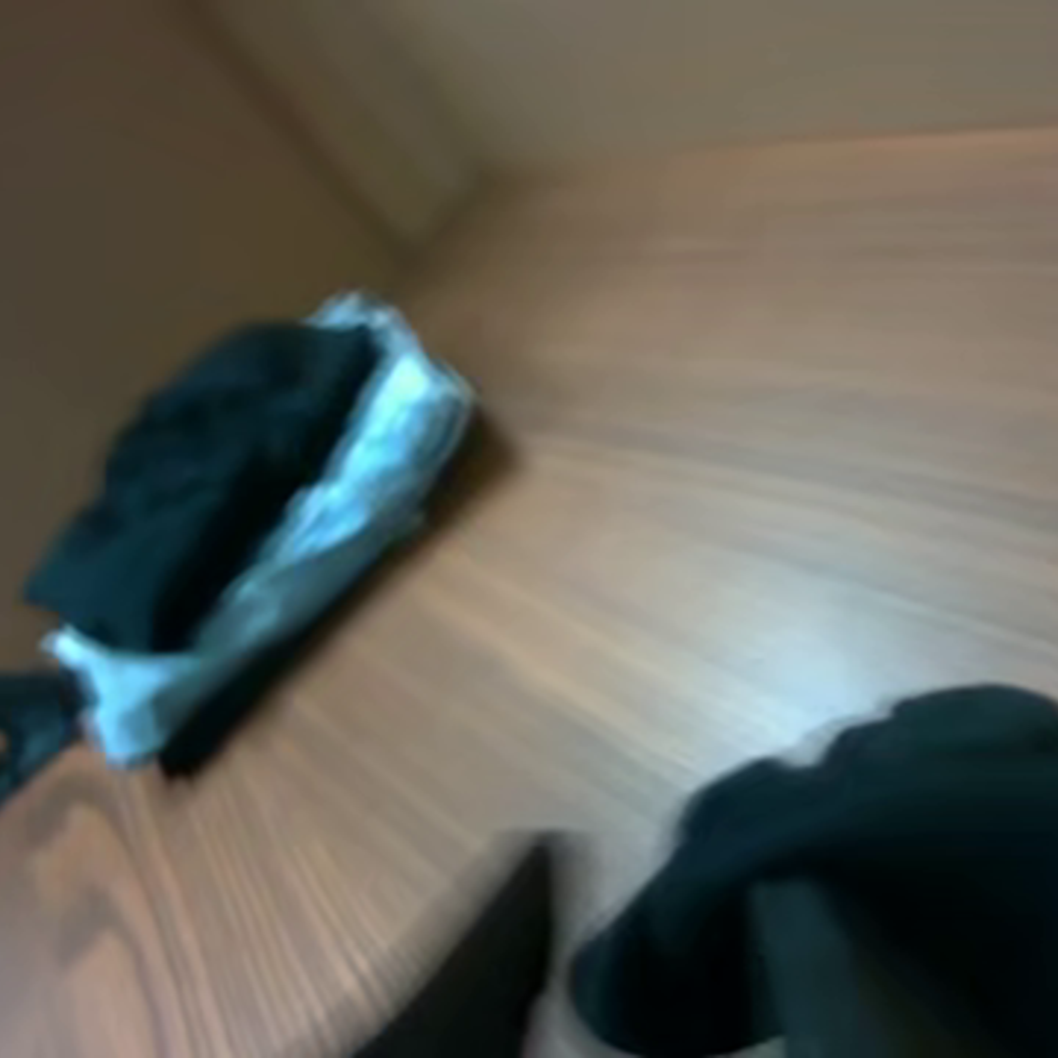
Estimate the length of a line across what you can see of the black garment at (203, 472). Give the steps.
True size ~ 22.7 cm
Endpoints: (83, 630), (316, 327)
Size in pixels = sqrt((316 - 83)**2 + (630 - 327)**2) = 382 px
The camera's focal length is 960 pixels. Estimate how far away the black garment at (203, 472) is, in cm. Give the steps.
Depth = focal length * true size / size in pixels = 960 * 22.7 / 382 = 57.0 cm
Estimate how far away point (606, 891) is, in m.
0.36
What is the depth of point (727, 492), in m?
0.45
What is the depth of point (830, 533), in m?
0.40
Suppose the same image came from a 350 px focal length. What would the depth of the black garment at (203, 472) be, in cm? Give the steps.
Depth = focal length * true size / size in pixels = 350 * 22.7 / 382 = 20.8 cm
